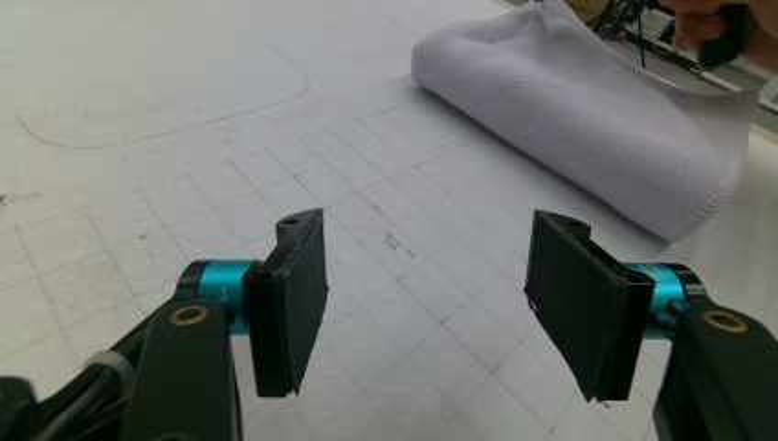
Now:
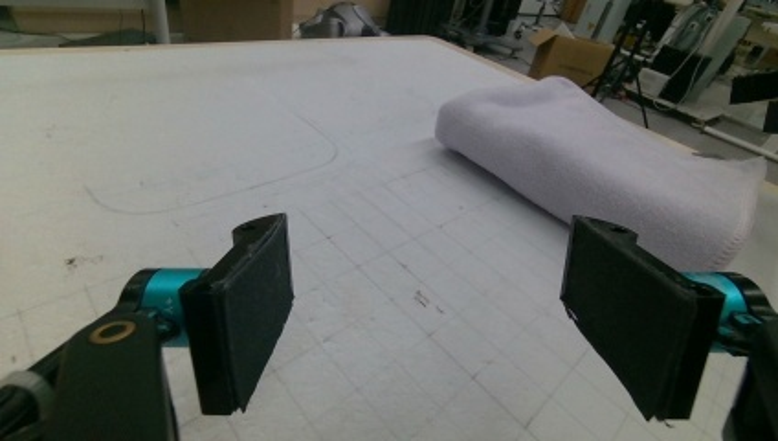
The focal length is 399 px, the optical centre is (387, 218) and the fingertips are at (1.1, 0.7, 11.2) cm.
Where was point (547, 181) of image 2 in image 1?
[527, 130]
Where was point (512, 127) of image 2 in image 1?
[490, 70]
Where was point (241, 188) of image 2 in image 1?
[199, 122]
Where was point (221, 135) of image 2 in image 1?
[178, 63]
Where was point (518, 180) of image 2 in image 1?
[498, 127]
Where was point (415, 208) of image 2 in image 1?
[391, 146]
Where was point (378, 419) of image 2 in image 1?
[339, 366]
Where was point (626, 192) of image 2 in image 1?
[610, 142]
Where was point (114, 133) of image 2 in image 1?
[53, 57]
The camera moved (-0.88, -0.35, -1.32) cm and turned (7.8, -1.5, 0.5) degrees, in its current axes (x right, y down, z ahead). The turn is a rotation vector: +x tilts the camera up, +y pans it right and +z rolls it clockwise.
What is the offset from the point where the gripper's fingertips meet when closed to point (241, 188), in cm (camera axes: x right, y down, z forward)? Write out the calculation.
Same point in image 1: (199, 122)
Lens distortion: small
Corrected for the turn = (199, 122) rotated by (-7.8, 1.5, -0.5) degrees = (215, 180)
Disparity in x = 215 - 241 = -26 px
Pixels from centre = 215 - 387 = -172 px
Depth = (focal length * move right - pixels from centre * move ahead) / disparity = (399 * (-0.88) - (-172) * (-1.32)) / (-26) = (-351.12 - 227.04) / (-26) = -578.16 / (-26) = 22.2 cm
Right of the camera = (x - centre x) * depth / focal length = (241 - 387) * 22.2 / 399 = -8.1 cm
Down from the camera = (y - centre y) * depth / focal length = (188 - 218) * 22.2 / 399 = -1.7 cm
From the fingertips = (right, down, depth) - fingertips = (-8.1, -1.7, 22.2) - (1.1, 0.7, 11.2) = (-9.2, -2.4, 11.0) cm
Would the fingertips close on that exact spot? no
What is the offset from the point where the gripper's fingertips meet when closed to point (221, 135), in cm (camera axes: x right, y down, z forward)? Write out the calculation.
Same point in image 1: (178, 63)
Lens distortion: small
Corrected for the turn = (178, 63) rotated by (-7.8, 1.5, -0.5) degrees = (198, 126)
Disparity in x = 198 - 221 = -23 px
Pixels from centre = 198 - 387 = -189 px
Depth = (focal length * move right - pixels from centre * move ahead) / disparity = (399 * (-0.88) - (-189) * (-1.32)) / (-23) = (-351.12 - 249.48) / (-23) = -600.6 / (-23) = 26.1 cm
Right of the camera ≈ -11.0 cm
Down from the camera ≈ -5.5 cm
From the fingertips = (right, down, depth) - fingertips = (-11.0, -5.5, 26.1) - (1.1, 0.7, 11.2) = (-12.1, -6.2, 14.9) cm
Would the fingertips close on that exact spot? no
